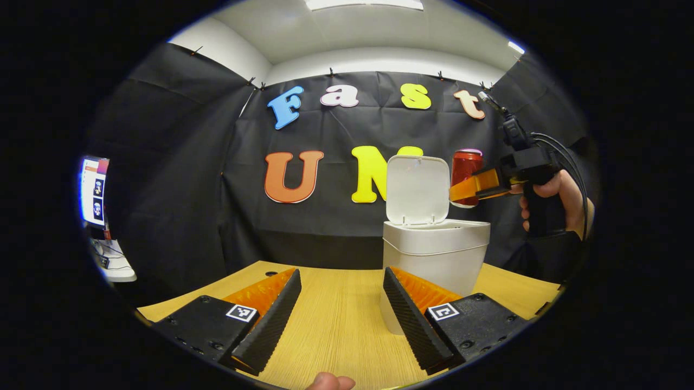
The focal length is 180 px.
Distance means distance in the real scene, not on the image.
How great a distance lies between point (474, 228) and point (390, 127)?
73.5 centimetres

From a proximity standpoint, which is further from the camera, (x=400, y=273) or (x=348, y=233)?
(x=348, y=233)

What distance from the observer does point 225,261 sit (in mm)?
691

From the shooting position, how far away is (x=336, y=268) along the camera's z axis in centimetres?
71.8

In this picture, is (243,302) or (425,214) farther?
(425,214)

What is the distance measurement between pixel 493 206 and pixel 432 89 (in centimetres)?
87.7

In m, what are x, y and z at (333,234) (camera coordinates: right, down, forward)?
(-0.051, 0.175, 0.723)

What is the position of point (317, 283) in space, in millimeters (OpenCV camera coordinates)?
(-96, 338, 539)

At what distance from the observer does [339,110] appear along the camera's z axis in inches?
31.33

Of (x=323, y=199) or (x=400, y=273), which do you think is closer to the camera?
(x=400, y=273)

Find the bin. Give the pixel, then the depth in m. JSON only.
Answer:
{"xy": [434, 254], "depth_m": 0.217}

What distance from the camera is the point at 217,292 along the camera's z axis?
336 millimetres

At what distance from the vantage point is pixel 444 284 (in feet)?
0.727

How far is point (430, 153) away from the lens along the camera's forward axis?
2.497ft

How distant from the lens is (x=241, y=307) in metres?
0.063

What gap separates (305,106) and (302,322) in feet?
3.416

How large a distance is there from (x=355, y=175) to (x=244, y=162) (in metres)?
0.568

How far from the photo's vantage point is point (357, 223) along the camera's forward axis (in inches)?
28.79
